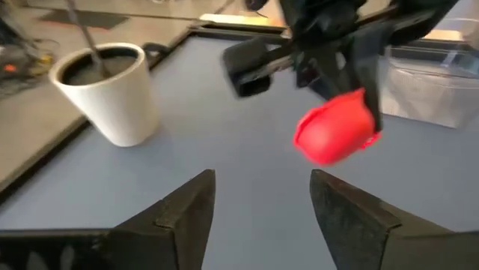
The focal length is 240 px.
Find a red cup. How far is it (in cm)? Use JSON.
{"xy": [334, 132], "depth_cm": 17.4}
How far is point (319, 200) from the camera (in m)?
0.10
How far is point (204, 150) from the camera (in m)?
0.41
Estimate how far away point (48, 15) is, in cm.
385.3
